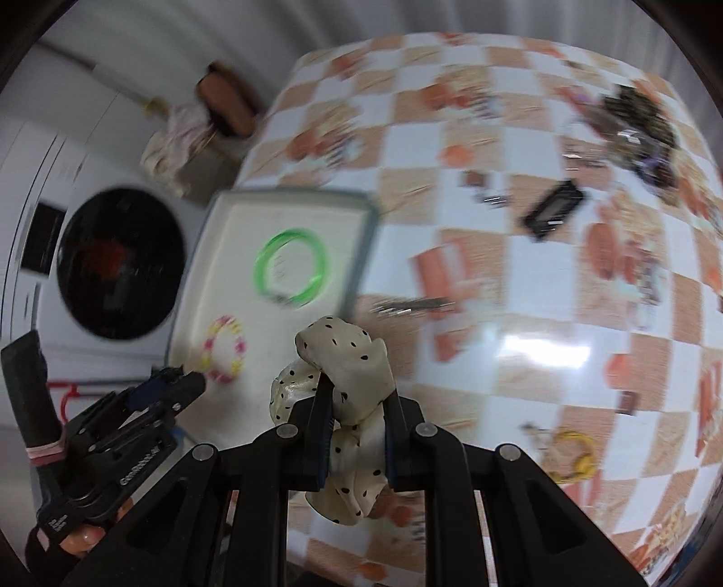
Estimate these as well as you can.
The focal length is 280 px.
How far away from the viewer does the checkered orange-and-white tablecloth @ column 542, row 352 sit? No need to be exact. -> Roughly 18cm
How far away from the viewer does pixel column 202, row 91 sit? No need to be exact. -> Roughly 46cm
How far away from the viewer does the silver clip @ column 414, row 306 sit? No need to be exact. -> Roughly 23cm
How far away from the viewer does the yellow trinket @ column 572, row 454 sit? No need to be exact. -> Roughly 15cm
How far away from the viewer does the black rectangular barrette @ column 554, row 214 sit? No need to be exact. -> Roughly 19cm
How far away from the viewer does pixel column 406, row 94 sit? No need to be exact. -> Roughly 27cm
